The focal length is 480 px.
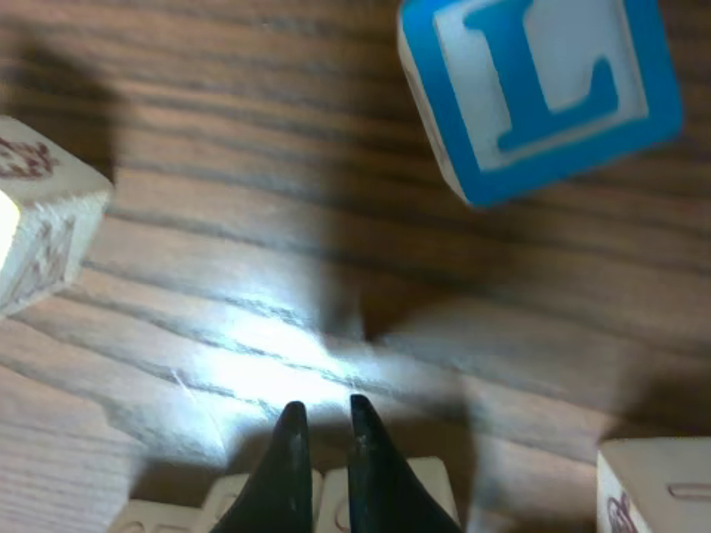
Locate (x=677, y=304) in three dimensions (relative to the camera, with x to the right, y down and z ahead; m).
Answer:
(0.066, 0.008, 0.104)

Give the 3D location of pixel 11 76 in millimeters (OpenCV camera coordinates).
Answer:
(-78, -43, 101)

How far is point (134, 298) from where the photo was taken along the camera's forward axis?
0.114 meters

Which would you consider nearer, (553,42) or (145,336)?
(553,42)

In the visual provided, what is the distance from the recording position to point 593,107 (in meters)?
0.067

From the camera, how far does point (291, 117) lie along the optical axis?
0.099 meters

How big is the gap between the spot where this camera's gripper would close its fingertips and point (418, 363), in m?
0.031

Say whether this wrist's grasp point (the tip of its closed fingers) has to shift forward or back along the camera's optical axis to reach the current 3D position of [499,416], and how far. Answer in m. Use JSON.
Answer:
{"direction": "forward", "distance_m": 0.020}

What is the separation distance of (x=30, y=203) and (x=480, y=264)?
8.8cm

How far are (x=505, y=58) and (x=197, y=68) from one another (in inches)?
2.50

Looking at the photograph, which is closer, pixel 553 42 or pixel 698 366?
pixel 553 42

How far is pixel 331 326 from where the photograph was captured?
11.1 centimetres

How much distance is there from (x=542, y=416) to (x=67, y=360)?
0.119 m

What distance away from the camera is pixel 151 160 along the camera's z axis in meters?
0.104

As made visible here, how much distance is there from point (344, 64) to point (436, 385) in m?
0.073

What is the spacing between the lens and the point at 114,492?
0.429 feet

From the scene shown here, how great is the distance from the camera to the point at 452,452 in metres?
0.118

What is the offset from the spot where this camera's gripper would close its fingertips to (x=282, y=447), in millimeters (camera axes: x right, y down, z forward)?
(-3, -6, -20)

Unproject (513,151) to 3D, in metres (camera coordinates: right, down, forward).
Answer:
(0.022, -0.016, 0.069)

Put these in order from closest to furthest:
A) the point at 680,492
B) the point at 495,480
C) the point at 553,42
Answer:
the point at 553,42 < the point at 680,492 < the point at 495,480

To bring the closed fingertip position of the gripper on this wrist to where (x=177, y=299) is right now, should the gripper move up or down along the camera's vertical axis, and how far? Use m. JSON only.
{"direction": "up", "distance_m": 0.026}

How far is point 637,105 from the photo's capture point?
0.218 feet

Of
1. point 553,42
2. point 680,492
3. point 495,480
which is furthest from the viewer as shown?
point 495,480

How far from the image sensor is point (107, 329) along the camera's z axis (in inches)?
4.59

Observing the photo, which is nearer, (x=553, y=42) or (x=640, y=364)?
(x=553, y=42)

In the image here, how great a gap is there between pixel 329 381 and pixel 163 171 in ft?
0.204
